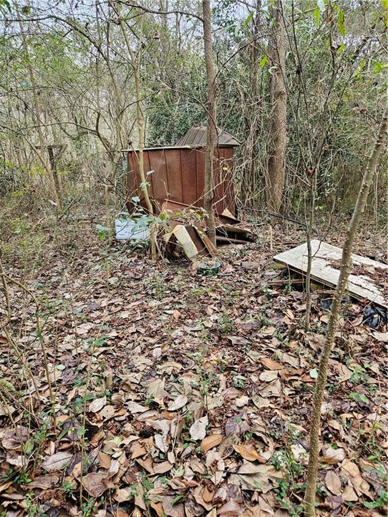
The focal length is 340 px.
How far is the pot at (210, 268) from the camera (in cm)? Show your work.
Edges: (197, 269), (220, 266)
True size ≈ 28.1 cm
Size in pixels = sqrt((220 - 197)^2 + (269 - 266)^2) = 23 px
Distance = focal length * true size / size in pixels = 340 * 28.1 / 23 = 415.4 cm
